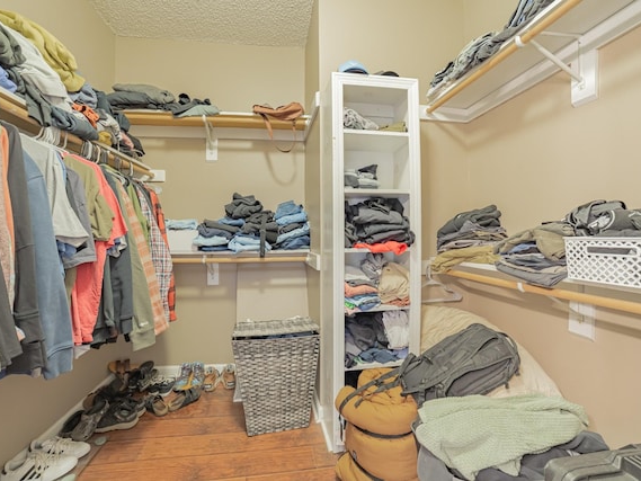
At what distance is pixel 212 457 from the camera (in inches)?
52.5

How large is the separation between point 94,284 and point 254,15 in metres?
1.90

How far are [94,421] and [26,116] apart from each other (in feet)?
4.85

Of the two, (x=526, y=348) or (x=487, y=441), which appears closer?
(x=487, y=441)

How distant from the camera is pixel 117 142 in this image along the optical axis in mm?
1504

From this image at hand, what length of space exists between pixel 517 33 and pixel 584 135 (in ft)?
1.48

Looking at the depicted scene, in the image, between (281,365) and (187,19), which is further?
(187,19)

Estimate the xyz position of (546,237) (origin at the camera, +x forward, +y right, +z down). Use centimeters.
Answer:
(96, 73, -1)

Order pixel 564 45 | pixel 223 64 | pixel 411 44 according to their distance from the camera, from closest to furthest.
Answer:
pixel 564 45
pixel 411 44
pixel 223 64

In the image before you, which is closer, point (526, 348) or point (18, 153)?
point (18, 153)

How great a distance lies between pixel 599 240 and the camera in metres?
0.77

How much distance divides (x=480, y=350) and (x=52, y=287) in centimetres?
146

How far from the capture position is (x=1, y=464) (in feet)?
3.68

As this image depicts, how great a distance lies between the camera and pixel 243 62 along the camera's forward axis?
2.14 meters

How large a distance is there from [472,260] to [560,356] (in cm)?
48

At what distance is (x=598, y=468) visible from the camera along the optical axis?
1.73ft

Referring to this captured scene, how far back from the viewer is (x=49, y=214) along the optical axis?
80cm

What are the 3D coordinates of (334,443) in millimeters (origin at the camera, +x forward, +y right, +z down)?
(1374, 60, 975)

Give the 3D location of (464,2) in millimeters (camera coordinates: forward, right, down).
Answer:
(1804, 883, -1466)

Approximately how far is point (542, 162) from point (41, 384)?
2540 mm

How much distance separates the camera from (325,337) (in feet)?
5.02

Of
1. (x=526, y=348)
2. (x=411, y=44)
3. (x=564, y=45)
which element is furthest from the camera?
(x=411, y=44)

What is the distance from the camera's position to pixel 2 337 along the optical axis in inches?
24.0
